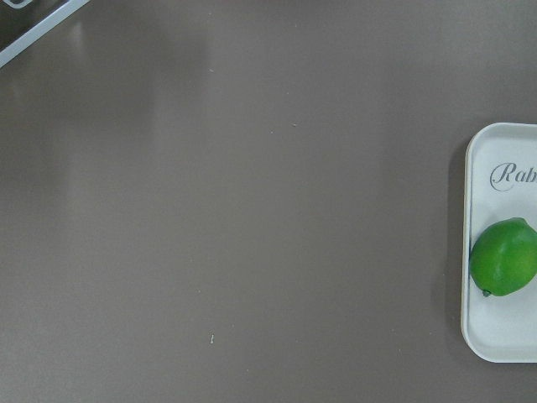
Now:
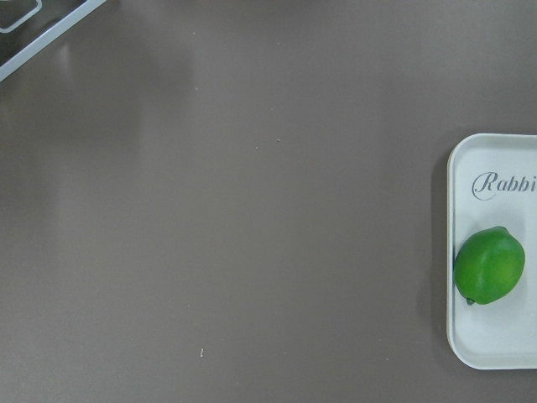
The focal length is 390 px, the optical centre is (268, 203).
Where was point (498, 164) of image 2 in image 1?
[517, 154]
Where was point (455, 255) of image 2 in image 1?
[471, 246]
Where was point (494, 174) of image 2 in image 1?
[513, 164]
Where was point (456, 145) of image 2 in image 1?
[475, 135]
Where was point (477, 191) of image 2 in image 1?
[495, 181]
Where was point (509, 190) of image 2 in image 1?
[528, 181]
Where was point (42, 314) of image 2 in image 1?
[51, 296]
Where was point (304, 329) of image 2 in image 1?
[316, 318]
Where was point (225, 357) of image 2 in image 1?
[235, 344]
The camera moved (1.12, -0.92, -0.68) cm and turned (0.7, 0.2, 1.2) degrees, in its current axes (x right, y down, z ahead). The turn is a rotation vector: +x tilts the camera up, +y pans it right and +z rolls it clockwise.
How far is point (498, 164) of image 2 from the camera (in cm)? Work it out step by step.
Match in image 1: (517, 154)
Lens distortion: small
With the camera's turn undone = (517, 154) rotated by (-0.7, -0.2, -1.2) degrees = (514, 154)
Parallax in x = 514 − 498 = 16 px
Pixels from centre = 514 − 268 = 246 px
Depth = (focal length × move right − pixels from centre × move ahead) ÷ parallax = (390 × 1.12 − 246 × (-0.68)) ÷ 16 = (436.8 − (-167.28)) ÷ 16 = 604.08 ÷ 16 = 37.8 cm
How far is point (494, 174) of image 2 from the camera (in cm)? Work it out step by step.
Match in image 1: (513, 164)
Lens distortion: small
With the camera's turn undone = (513, 164) rotated by (-0.7, -0.2, -1.2) degrees = (510, 164)
Parallax in x = 510 − 494 = 16 px
Pixels from centre = 510 − 268 = 242 px
Depth = (focal length × move right − pixels from centre × move ahead) ÷ parallax = (390 × 1.12 − 242 × (-0.68)) ÷ 16 = (436.8 − (-164.56)) ÷ 16 = 601.36 ÷ 16 = 37.6 cm
